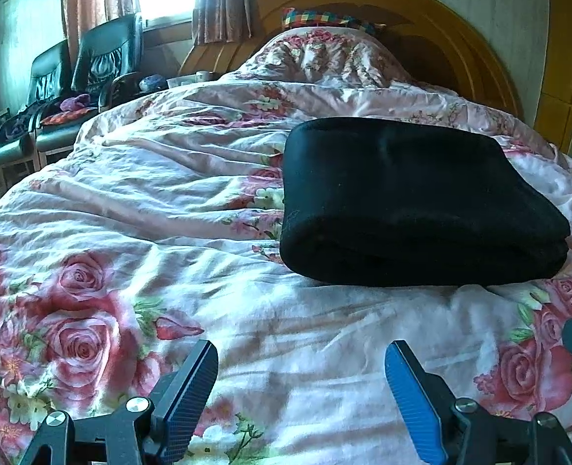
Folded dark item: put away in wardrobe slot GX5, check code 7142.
- please estimate depth for pixel column 412, row 449
- 4.6 inches
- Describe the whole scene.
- A bedroom is seen from the foot of a bed covered in pale fabric with pink roses, with a folded dark cloth item lying on it. Behind it are a curved wooden headboard, a curtained window and dark chairs with clothes on them. Two black gripper fingers reach in from the bottom of the view.
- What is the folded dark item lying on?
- It is lying on the floral cover of the bed.
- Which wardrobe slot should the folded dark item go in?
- It should go in wardrobe slot GX5.
- Can you tell how far pixel column 350, row 450 is from the camera?
- 4.8 inches
- What's the depth to pixel column 174, row 34?
- 62.3 inches
- If you measured from the camera, would the spot near column 416, row 200 or the bed near column 121, row 224 be closer?
- the spot near column 416, row 200
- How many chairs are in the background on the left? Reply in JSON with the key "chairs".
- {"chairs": 2}
